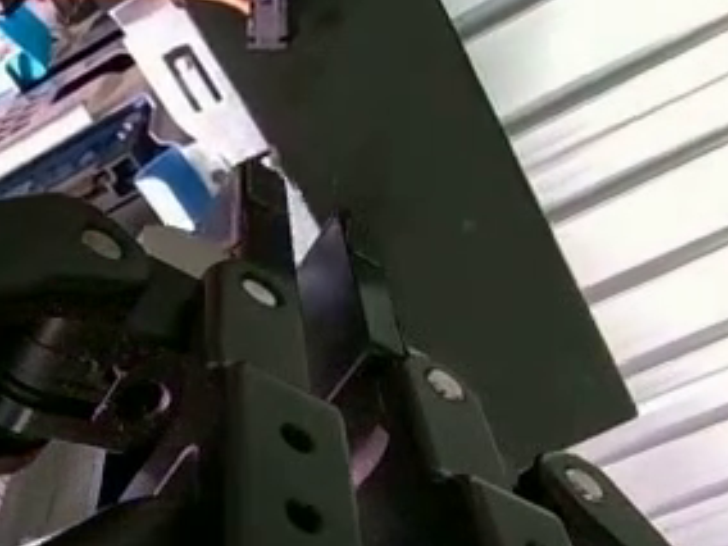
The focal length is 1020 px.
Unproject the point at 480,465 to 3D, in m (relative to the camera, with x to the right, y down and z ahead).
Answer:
(0.013, 0.022, 0.118)

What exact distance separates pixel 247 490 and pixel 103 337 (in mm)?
34

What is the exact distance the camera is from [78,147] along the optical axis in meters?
0.200

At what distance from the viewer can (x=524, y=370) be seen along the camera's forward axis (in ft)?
0.673

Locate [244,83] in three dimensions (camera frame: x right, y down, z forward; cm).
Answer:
(-2.0, -3.2, 17.2)

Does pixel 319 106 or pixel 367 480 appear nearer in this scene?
pixel 367 480

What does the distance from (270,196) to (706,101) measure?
26.2 cm

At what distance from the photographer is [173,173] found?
19.1 centimetres

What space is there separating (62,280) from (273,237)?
4.2 cm

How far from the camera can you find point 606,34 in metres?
0.358

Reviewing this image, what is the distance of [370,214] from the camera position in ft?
0.610

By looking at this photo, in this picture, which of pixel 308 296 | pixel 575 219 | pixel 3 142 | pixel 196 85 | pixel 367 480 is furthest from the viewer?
pixel 575 219

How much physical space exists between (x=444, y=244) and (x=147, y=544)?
0.382ft

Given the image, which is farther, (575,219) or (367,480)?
(575,219)

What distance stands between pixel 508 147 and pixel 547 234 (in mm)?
19

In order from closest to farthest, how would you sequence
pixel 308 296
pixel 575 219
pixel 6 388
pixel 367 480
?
pixel 6 388 < pixel 367 480 < pixel 308 296 < pixel 575 219

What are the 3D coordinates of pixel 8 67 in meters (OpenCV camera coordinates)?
(-0.092, -0.053, 0.254)

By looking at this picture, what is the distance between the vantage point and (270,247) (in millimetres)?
135

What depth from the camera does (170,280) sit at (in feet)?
0.386

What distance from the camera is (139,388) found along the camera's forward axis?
0.370ft

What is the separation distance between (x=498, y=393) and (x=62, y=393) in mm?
117

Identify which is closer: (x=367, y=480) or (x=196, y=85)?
(x=367, y=480)

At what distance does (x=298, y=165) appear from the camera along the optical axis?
0.590 feet
